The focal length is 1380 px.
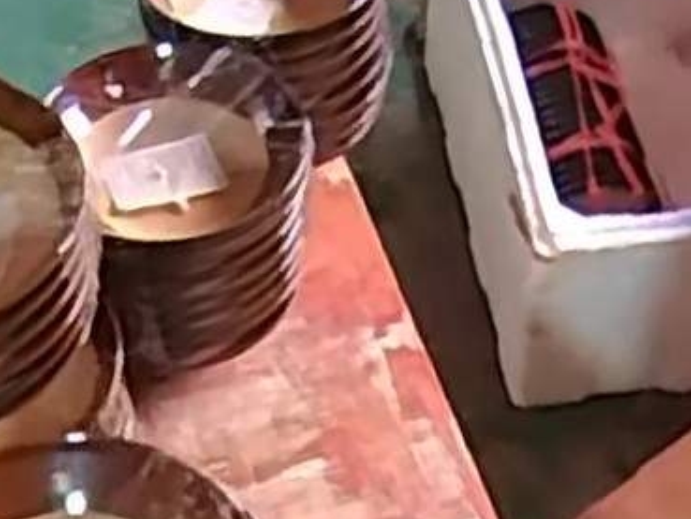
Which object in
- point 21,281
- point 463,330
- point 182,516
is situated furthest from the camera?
point 463,330

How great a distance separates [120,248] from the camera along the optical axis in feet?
2.53

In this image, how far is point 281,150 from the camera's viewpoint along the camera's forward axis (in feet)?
2.66

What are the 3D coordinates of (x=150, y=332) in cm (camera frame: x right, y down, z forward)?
(-11.8, 4.4, 83.8)

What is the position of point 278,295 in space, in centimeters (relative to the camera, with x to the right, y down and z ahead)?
(-4.2, 2.2, 85.6)

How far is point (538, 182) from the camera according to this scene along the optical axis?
1.44 metres

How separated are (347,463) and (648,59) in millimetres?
1134

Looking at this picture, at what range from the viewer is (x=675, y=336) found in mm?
1491

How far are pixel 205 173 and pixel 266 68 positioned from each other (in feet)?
0.26

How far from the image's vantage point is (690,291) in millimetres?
1434

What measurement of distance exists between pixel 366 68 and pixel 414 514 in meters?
0.29

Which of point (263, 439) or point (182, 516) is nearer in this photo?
point (182, 516)

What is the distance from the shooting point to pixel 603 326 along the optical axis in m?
1.47

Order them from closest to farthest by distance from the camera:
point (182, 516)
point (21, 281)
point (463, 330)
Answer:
point (182, 516) → point (21, 281) → point (463, 330)

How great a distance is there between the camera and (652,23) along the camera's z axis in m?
1.84

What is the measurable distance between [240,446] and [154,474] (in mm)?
315

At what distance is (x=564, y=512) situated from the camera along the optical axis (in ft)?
5.38

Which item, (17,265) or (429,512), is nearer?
(17,265)

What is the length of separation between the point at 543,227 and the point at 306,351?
52.9 cm

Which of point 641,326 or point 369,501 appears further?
point 641,326

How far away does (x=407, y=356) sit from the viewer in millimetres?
940

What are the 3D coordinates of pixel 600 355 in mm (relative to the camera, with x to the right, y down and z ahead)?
(277, 103, 1514)

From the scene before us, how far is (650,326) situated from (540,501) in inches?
11.56
